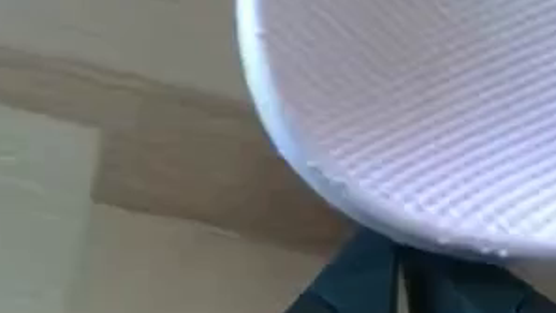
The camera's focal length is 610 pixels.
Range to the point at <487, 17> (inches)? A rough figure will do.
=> 4 inches from the camera.
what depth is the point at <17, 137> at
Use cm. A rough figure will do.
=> That's 12 centimetres.
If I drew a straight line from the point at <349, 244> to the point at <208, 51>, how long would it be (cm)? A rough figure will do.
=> Close to 4 centimetres.
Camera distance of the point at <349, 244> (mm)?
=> Approximately 90 millimetres.
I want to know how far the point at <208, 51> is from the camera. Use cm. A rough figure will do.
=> Its depth is about 11 centimetres.
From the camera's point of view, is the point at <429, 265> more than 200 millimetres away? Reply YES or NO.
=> NO
